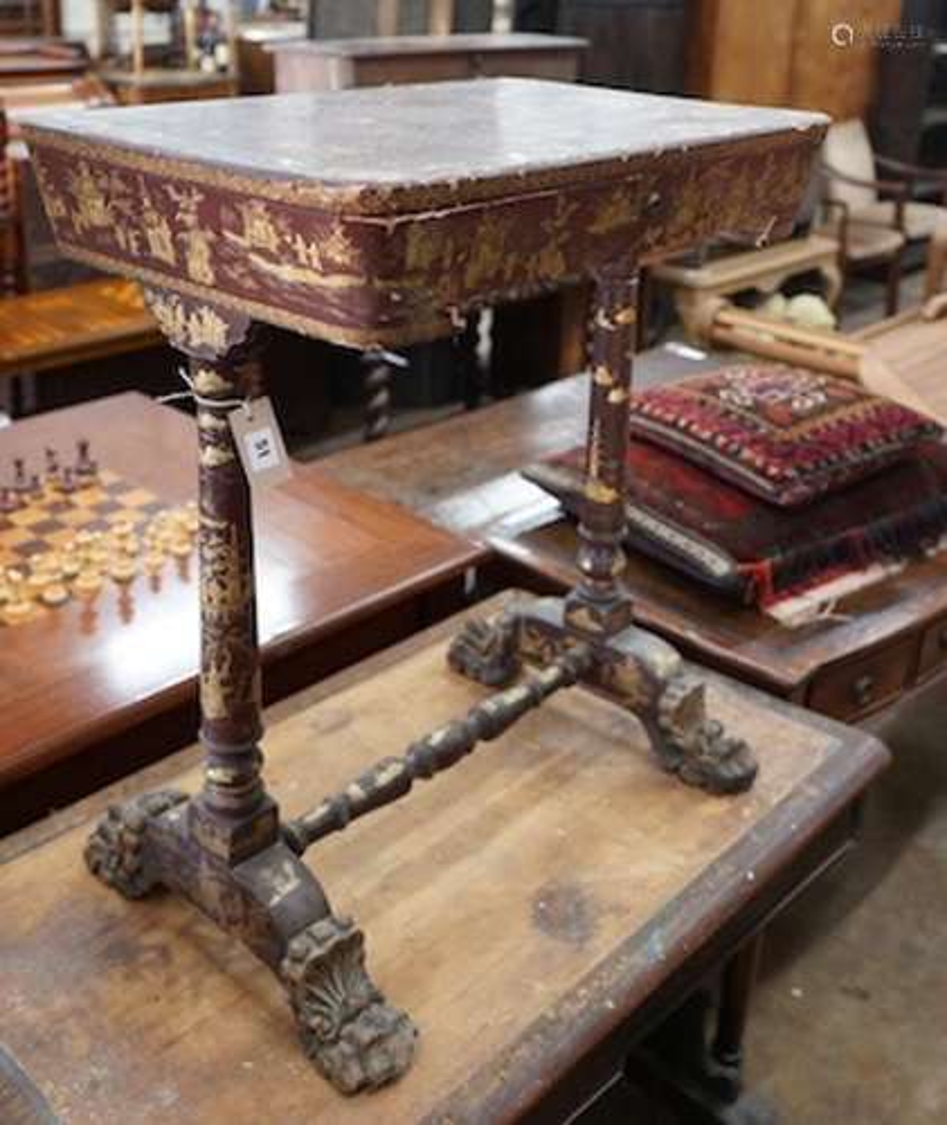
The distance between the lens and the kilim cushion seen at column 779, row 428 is 2.46 metres.
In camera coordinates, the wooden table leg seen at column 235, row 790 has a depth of 1.68 metres.
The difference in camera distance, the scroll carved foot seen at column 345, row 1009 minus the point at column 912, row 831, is -1.15 metres.
